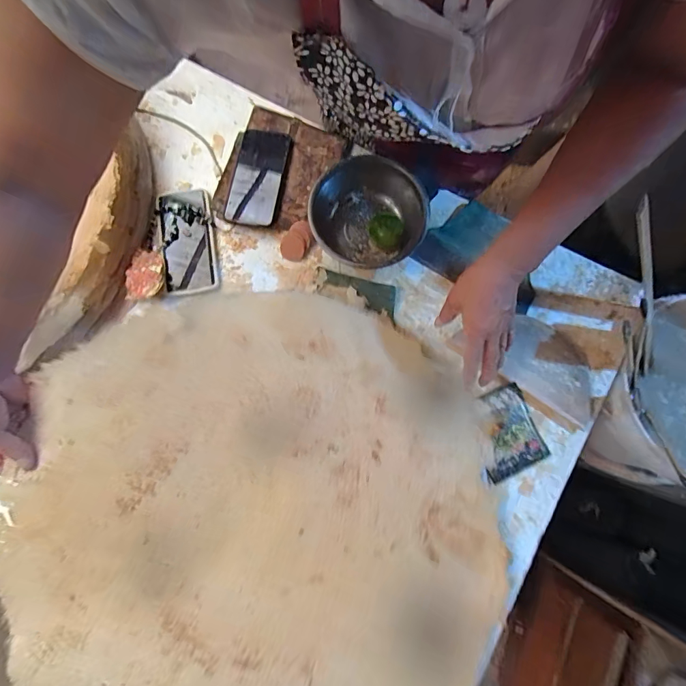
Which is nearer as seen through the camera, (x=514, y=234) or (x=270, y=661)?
(x=514, y=234)

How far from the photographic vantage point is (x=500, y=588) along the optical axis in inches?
19.78

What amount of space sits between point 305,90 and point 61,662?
1.600 meters

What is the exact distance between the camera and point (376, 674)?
19.13 inches

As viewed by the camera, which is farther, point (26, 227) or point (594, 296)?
point (594, 296)

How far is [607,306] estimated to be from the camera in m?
0.594

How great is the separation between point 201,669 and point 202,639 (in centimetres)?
3.1

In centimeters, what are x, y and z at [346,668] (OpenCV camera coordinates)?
(0.4, 39.0, 48.5)

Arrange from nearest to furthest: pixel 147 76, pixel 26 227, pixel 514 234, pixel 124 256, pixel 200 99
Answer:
pixel 147 76 < pixel 26 227 < pixel 514 234 < pixel 124 256 < pixel 200 99

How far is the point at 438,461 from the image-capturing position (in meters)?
0.520

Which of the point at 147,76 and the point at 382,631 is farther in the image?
the point at 382,631

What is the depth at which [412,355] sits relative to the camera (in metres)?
0.536

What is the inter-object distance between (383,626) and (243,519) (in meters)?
0.217

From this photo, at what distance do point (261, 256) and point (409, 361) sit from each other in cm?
26.0

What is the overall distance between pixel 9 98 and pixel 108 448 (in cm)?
34.1

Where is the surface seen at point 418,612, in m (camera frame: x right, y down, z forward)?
(0.094, 0.335, 0.505)

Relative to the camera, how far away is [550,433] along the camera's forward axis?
57.1 centimetres

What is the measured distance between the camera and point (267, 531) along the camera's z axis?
1.651 feet

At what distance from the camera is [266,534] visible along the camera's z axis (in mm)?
503

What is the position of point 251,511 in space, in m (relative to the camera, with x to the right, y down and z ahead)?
(-0.113, 0.209, 0.502)

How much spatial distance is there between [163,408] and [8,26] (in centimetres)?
35.6

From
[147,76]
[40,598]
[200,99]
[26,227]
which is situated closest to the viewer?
[147,76]

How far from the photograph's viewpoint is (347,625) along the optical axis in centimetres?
49.6
